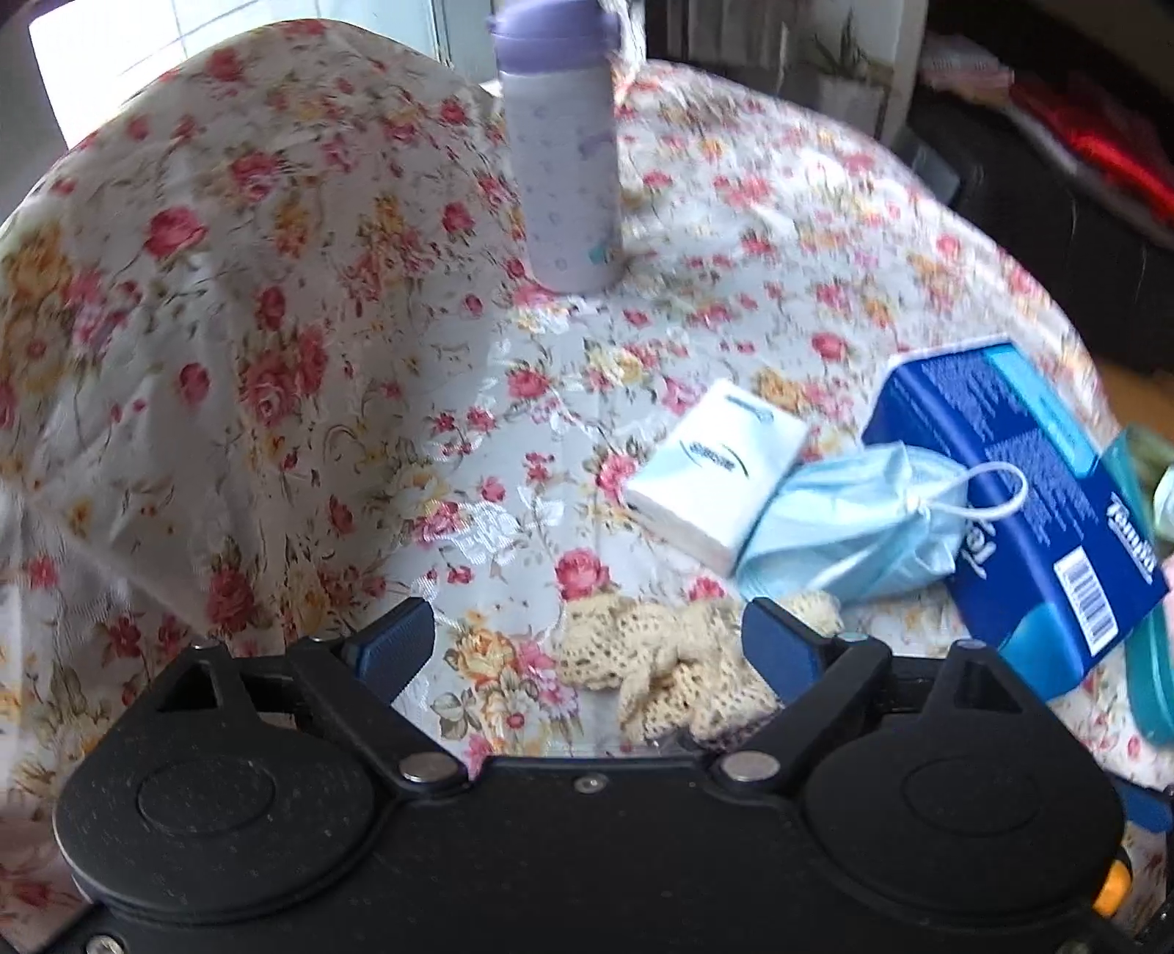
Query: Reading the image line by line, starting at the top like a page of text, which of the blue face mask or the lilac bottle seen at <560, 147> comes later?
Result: The blue face mask.
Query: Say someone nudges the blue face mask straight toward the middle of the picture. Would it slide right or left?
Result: Left.
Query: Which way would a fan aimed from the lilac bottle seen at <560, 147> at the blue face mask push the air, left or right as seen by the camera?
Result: Right.
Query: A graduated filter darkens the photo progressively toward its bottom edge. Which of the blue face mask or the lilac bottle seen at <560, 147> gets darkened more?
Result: The blue face mask.
